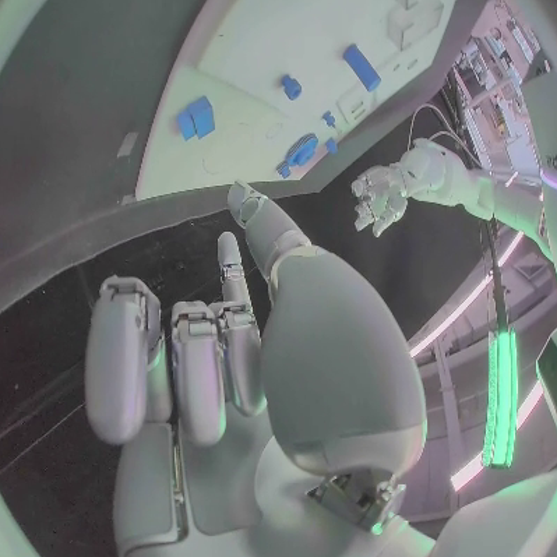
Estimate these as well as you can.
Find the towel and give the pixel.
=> Can't see any towel
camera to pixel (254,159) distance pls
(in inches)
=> 9.5
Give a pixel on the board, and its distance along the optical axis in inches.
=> (254,73), 4.0 inches
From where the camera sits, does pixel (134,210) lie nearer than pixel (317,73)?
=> Nope
